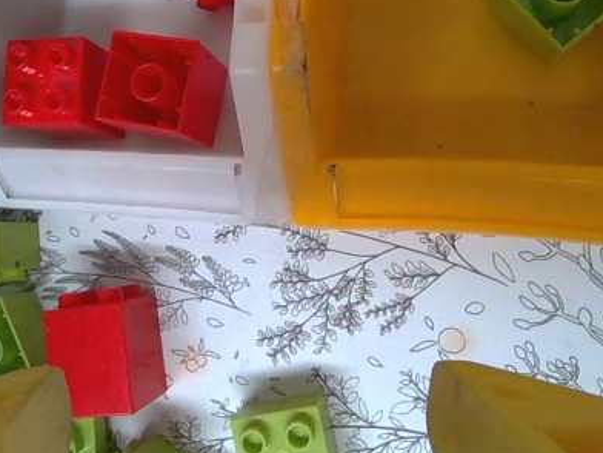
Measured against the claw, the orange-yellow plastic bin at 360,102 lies right.
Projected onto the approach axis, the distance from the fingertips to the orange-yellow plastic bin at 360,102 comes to 5.5 inches.
